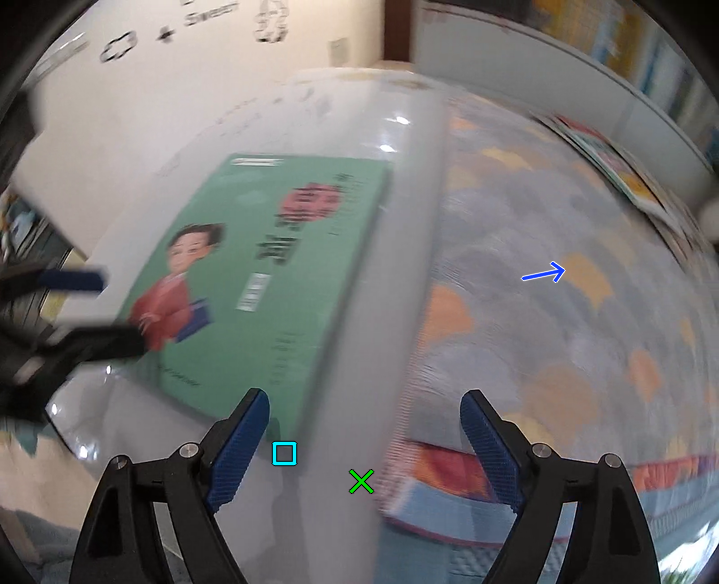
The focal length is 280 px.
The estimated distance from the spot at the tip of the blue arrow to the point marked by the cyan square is 218 mm.
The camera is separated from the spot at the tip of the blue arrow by 163 mm.
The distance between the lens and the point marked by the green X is 117 mm.
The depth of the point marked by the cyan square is 123 mm.
